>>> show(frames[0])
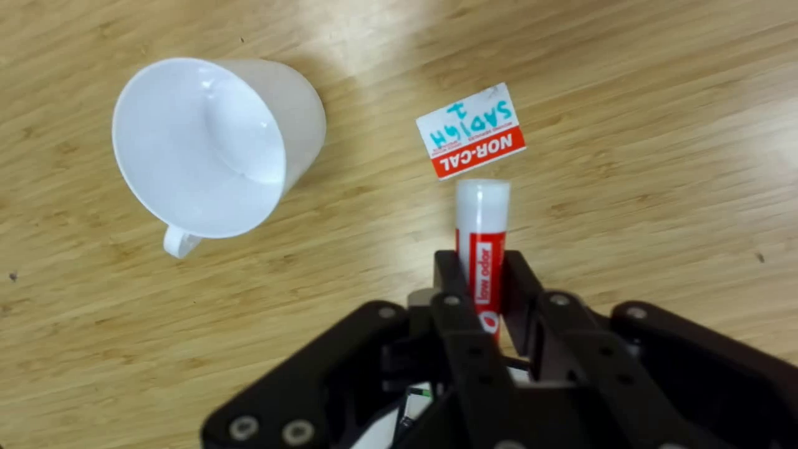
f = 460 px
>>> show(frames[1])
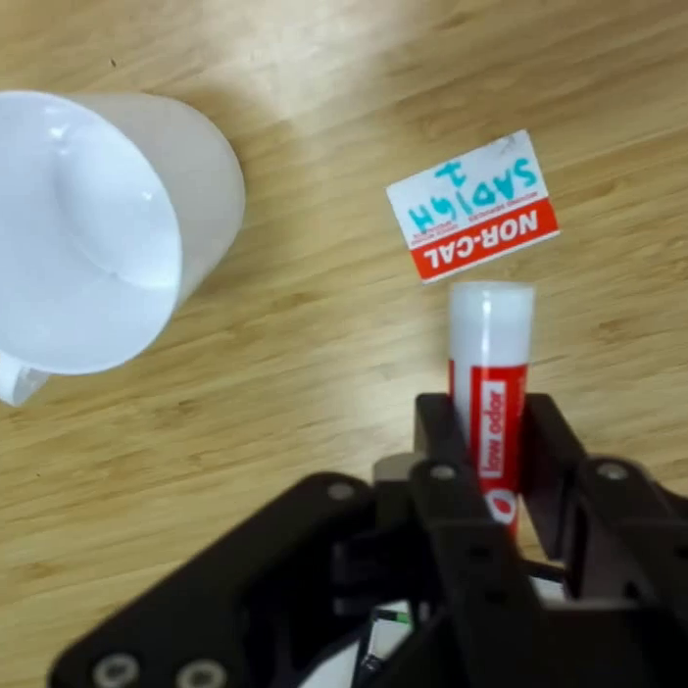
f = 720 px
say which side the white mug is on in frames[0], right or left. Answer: left
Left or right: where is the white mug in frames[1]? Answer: left
